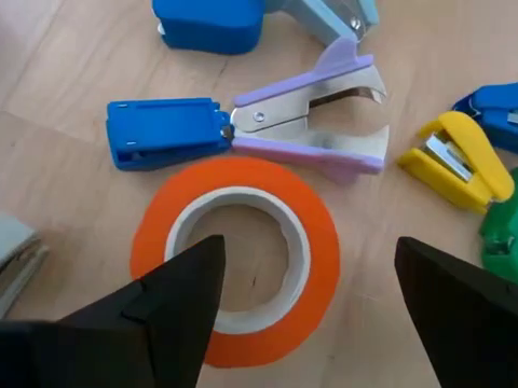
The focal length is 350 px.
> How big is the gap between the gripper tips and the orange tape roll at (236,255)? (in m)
about 0.032 m
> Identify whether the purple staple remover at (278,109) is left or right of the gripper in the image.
left
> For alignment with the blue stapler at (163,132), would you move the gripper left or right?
left
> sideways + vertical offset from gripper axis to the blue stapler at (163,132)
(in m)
left by 0.047 m / up by 0.036 m
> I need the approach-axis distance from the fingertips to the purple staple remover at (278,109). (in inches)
about 1.3 in
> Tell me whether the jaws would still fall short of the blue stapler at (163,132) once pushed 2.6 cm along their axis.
no
